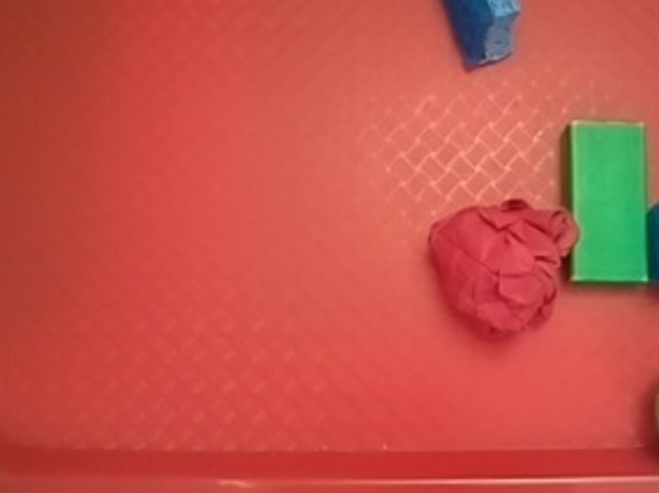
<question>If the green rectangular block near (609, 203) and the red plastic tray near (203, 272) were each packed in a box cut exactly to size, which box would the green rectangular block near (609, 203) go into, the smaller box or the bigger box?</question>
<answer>the smaller box</answer>
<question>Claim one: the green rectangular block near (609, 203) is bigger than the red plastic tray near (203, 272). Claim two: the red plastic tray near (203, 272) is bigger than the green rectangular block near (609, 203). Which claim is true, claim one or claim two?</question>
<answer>claim two</answer>
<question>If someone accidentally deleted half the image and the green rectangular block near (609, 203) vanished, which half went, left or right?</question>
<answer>right</answer>
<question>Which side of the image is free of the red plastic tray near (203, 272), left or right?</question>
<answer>right</answer>
